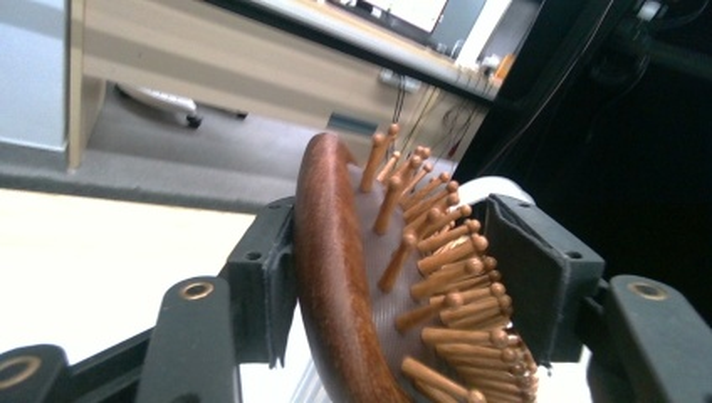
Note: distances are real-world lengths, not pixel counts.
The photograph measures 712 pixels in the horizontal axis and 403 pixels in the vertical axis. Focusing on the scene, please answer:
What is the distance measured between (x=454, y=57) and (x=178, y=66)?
1.033 metres

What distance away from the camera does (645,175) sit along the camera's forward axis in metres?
1.154

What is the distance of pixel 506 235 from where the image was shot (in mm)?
93

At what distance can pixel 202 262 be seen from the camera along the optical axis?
0.279 m

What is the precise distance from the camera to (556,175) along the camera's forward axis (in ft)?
4.617

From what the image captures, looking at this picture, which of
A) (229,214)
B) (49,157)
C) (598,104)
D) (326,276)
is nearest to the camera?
(326,276)

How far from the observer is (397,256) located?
90 mm

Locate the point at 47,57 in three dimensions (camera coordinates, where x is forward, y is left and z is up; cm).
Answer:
(95.3, 81.2, 37.8)

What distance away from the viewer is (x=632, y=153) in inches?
46.92

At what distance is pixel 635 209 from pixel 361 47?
3.333 feet

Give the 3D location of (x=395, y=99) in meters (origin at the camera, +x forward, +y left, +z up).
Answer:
(1.422, -0.157, 0.395)

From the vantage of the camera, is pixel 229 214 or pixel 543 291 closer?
pixel 543 291

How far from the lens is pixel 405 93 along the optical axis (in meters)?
1.412

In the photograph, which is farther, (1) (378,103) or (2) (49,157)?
(1) (378,103)

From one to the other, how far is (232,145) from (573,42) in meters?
1.398

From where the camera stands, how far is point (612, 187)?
1.238 metres

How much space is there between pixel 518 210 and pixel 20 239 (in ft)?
0.963
